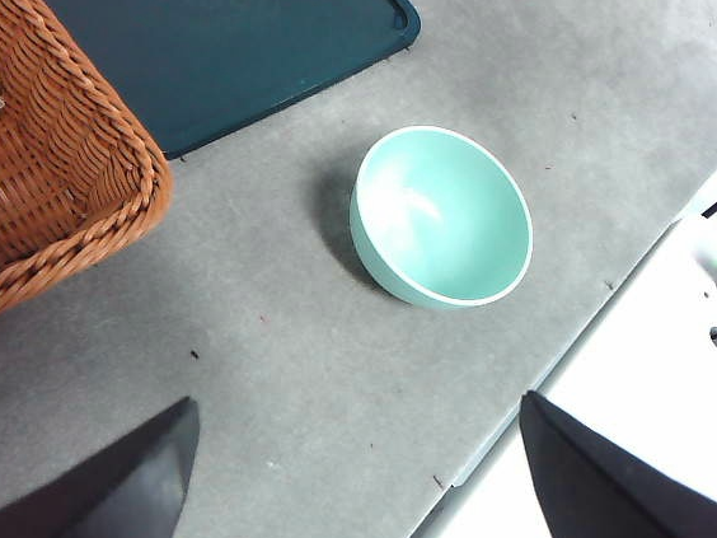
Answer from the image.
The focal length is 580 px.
From the lens, the spot at pixel <273, 144> is about 38.4 centimetres away.
The depth of the spot at pixel <612, 174> is 50.5 centimetres.
Measured from the camera, the spot at pixel <490, 31> is 51.5 centimetres away.
In the comparison between the spot at pixel <636, 117> and the spot at pixel <487, 368>, the closer to the camera is the spot at pixel <487, 368>.
From the lens, the spot at pixel <267, 296> is about 34.2 centimetres away.
The camera's distance to the spot at pixel <478, 436> comes out to 36.1 centimetres.
From the spot at pixel <273, 144> to the spot at pixel <636, 117> it is 36.5 centimetres.
